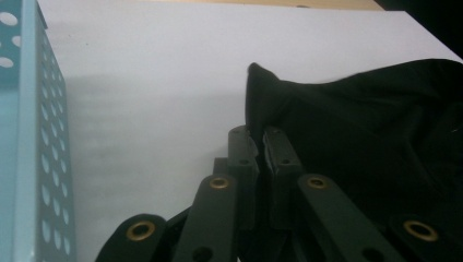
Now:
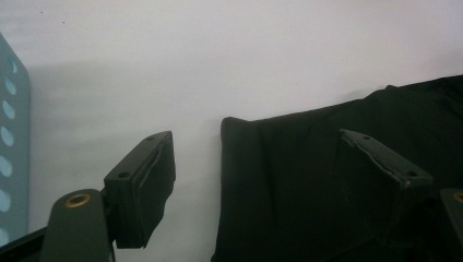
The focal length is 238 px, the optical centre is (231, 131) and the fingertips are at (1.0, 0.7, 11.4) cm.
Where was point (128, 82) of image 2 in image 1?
[139, 90]
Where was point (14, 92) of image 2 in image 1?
[61, 94]
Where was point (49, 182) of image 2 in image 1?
[84, 161]
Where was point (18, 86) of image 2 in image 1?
[62, 90]
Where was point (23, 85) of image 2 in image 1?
[64, 90]
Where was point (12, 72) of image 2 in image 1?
[59, 81]
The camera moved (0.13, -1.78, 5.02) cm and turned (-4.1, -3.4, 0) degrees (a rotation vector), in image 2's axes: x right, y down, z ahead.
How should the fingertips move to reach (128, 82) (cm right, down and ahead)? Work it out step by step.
In image 1: (139, 90)
Lens distortion: small
With the camera's turn undone = (139, 90) rotated by (4.1, 3.4, 0) degrees = (154, 73)
Disparity in x = 154 - 128 = 26 px
Pixels from centre = 154 - 231 = -77 px
Depth = (focal length × move right - pixels from centre × move ahead) / disparity = (238 × 0.13 - (-77) × 5.02) / 26 = (30.94 - (-386.54)) / 26 = 417.48 / 26 = 16.1 cm
Right of the camera = (x - centre x) × depth / focal length = (128 - 231) × 16.1 / 238 = -7.0 cm
Down from the camera = (y - centre y) × depth / focal length = (82 - 131) × 16.1 / 238 = -3.3 cm
From the fingertips = (right, down, depth) - fingertips = (-7.0, -3.3, 16.1) - (1.0, 0.7, 11.4) = (-8.0, -4.0, 4.7) cm
Between the fingers? no
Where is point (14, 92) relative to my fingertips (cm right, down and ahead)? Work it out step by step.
In image 1: (61, 94)
Lens distortion: small
With the camera's turn undone = (61, 94) rotated by (4.1, 3.4, 0) degrees = (79, 78)
Disparity in x = 79 - 14 = 65 px
Pixels from centre = 79 - 231 = -152 px
Depth = (focal length × move right - pixels from centre × move ahead) / disparity = (238 × 0.13 - (-152) × 5.02) / 65 = (30.94 - (-763.04)) / 65 = 793.98 / 65 = 12.2 cm
Right of the camera ≈ -11.3 cm
Down from the camera ≈ -2.0 cm
From the fingertips = (right, down, depth) - fingertips = (-11.3, -2.0, 12.2) - (1.0, 0.7, 11.4) = (-12.3, -2.7, 0.8) cm
Between the fingers? no
